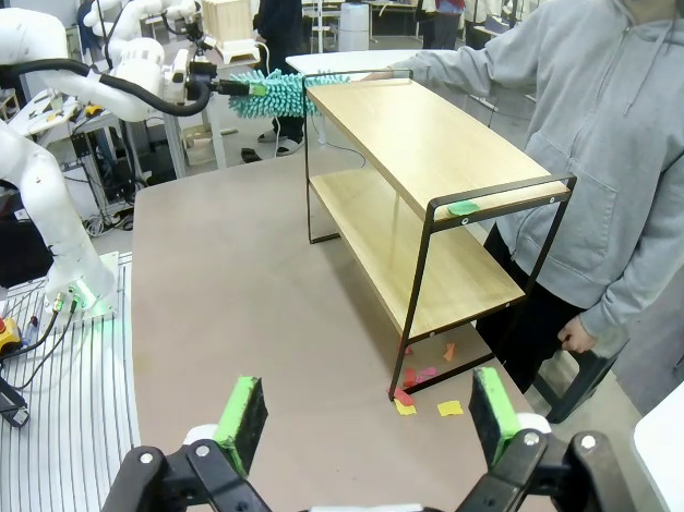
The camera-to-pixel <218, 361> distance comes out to 62 cm.
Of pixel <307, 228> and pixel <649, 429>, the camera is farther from pixel <307, 228>.
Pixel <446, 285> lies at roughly 53 cm from the camera.
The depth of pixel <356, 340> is 66 cm.
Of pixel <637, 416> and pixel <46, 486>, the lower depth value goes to pixel <46, 486>.
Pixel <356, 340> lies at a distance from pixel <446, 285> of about 20 cm.
